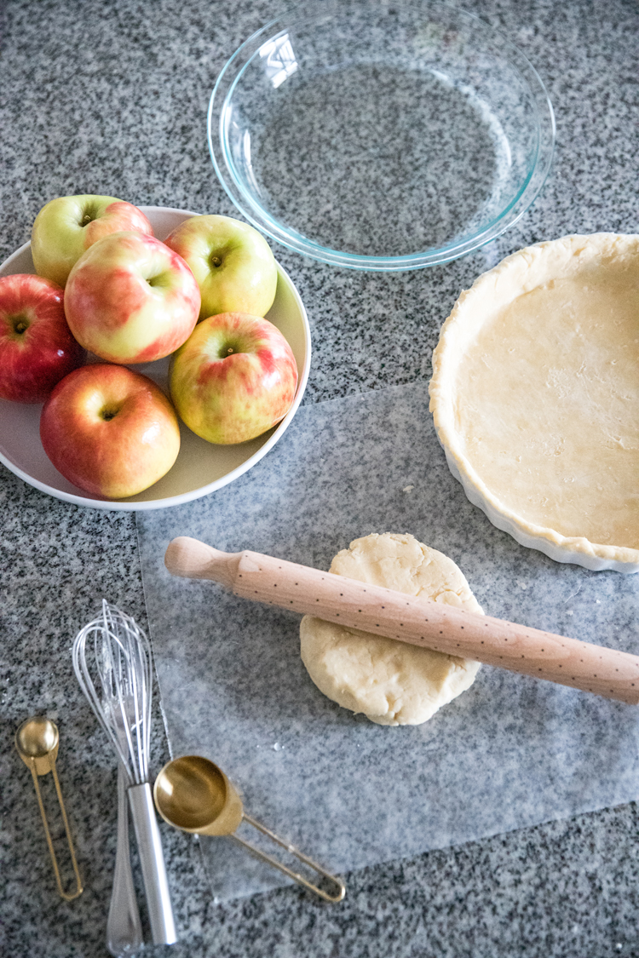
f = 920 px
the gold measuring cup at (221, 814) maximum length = 5.1 inches
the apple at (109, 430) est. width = 3.1 inches
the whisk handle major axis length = 3.6 inches
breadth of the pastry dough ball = 4.5 inches
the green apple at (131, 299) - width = 3.1 inches
